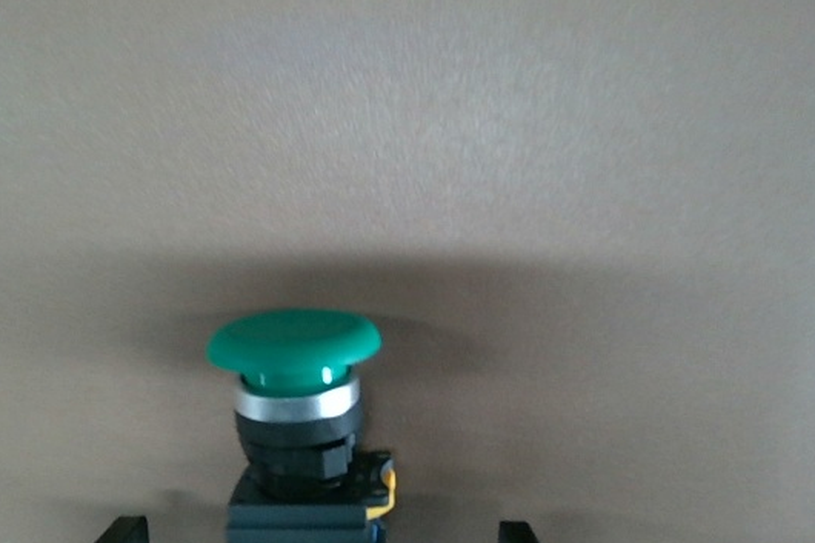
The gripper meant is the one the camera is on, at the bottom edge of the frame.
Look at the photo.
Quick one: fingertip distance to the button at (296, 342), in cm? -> 6.5 cm
